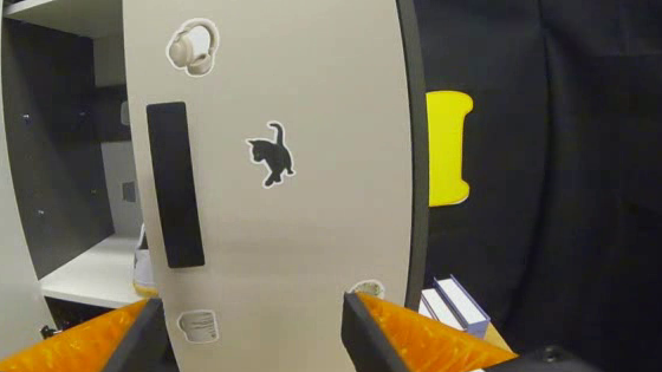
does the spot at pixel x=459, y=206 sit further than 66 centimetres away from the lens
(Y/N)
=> Y
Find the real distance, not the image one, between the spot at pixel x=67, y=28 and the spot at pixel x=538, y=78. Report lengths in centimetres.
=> 110.3 centimetres
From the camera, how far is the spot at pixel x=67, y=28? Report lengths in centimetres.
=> 45.2 centimetres
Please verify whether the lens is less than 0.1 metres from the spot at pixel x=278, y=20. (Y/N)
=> N
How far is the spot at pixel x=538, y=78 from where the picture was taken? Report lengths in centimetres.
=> 89.7 centimetres
